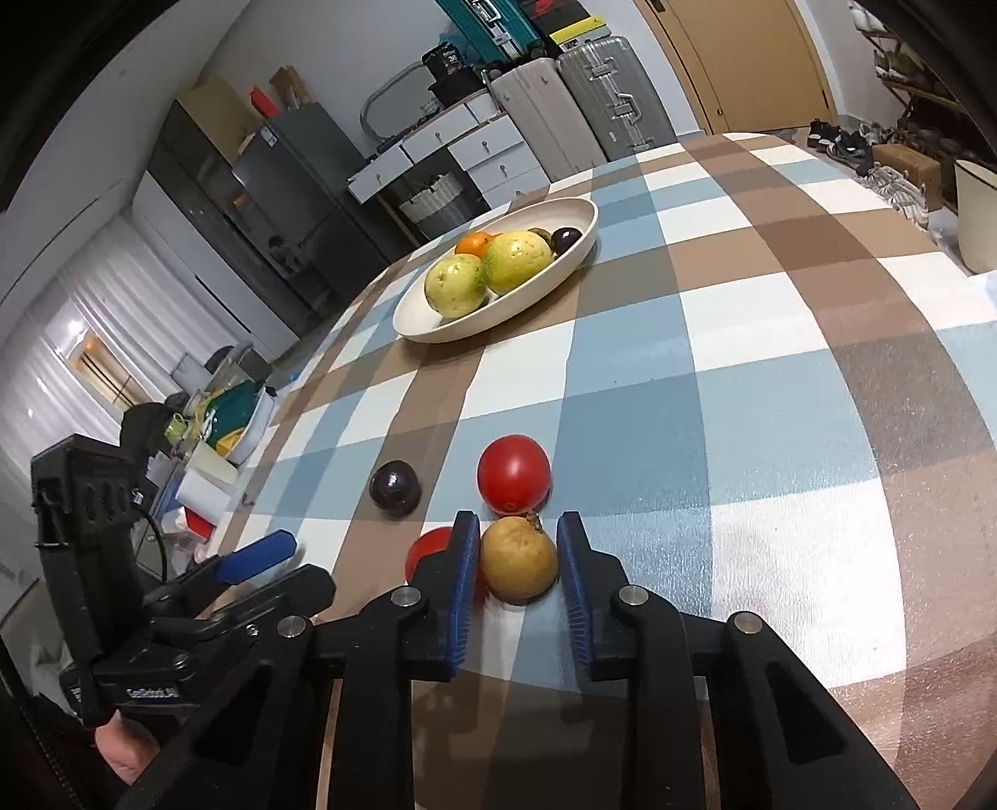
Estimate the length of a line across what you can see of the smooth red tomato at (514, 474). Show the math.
True size ≈ 3.0 cm
Edge pixels: (476, 477), (550, 472)
Size in pixels = √((550 - 476)² + (477 - 472)²) = 74 px
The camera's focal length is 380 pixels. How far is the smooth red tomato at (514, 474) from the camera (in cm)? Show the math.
Depth = focal length · true size / size in pixels = 380 · 3.0 / 74 = 15.4 cm
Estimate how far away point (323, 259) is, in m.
2.126
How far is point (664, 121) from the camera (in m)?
1.184
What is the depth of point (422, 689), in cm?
12.6
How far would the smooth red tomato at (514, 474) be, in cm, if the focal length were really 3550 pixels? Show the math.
Depth = focal length · true size / size in pixels = 3550 · 3.0 / 74 = 143.9 cm
